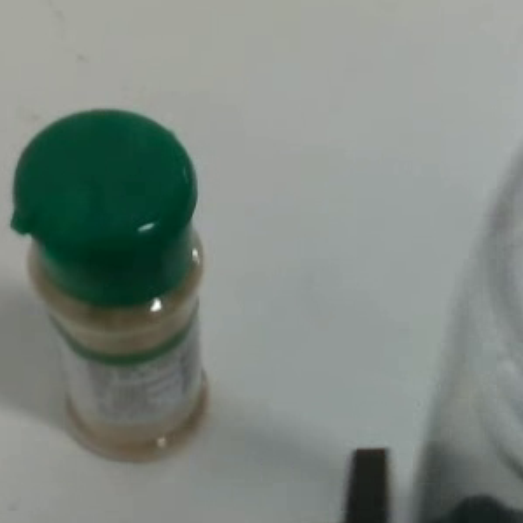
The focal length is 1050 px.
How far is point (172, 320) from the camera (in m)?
0.247
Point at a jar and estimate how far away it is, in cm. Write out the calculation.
Pixel: (104, 188)
Opposite edges: (36, 292), (200, 277)
Span in pixels = √((200 - 36)² + (292 - 277)²) = 165 px
True span ≈ 3.6 cm
Depth = focal length · true span / span in pixels = 1050 · 3.6 / 165 = 22.9 cm
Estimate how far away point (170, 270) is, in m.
0.232
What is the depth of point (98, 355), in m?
0.249
